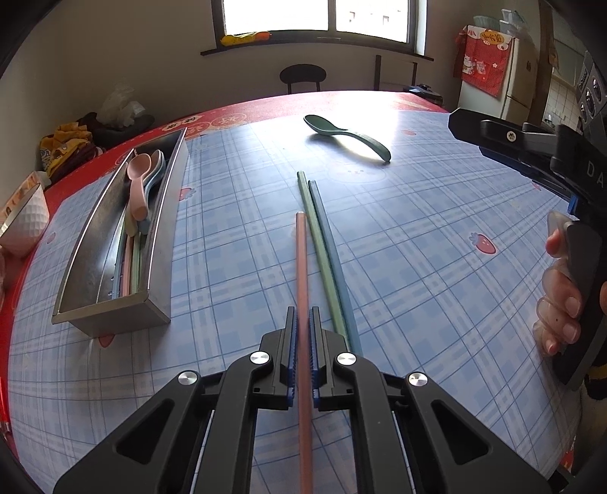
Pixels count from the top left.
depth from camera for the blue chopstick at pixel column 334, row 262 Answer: approx. 15.4 cm
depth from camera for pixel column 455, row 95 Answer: approx. 136.5 cm
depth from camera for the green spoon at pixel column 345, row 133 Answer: approx. 27.2 cm
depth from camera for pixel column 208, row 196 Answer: approx. 21.8 cm
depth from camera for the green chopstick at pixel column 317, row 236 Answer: approx. 16.9 cm
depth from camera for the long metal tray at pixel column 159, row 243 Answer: approx. 14.1 cm
